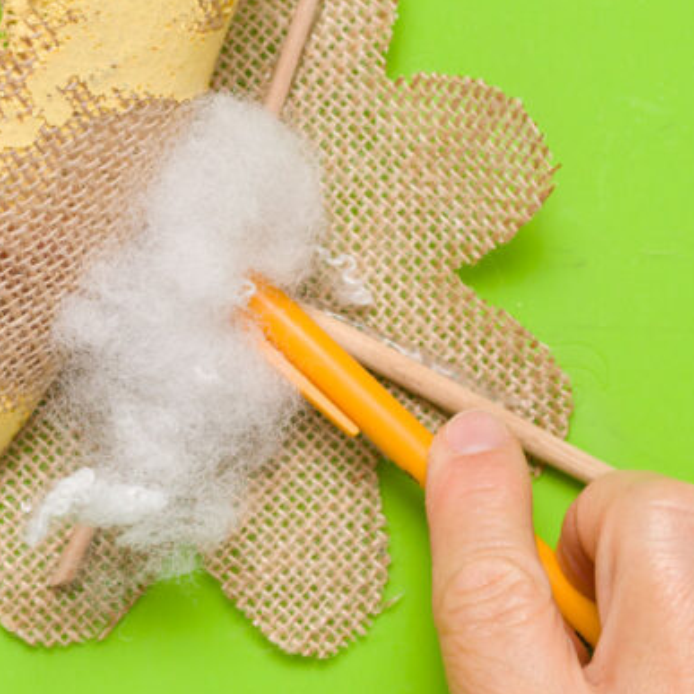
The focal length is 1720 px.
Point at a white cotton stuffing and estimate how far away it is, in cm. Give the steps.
Pixel: (183, 339)
Edges: (124, 544), (250, 104)
Size in the image = √((250 - 124)² + (544 - 104)²) = 458 px
True size ≈ 8.1 cm
Depth = focal length · true size / size in the image = 1720 · 8.1 / 458 = 30.4 cm
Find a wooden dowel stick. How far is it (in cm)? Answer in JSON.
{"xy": [271, 108], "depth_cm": 31.1}
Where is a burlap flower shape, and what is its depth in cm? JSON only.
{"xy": [373, 278], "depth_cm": 31.7}
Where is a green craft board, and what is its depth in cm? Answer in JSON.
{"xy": [628, 278], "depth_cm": 32.9}
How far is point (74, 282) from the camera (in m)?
0.30
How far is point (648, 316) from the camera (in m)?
0.33
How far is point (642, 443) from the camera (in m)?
0.33
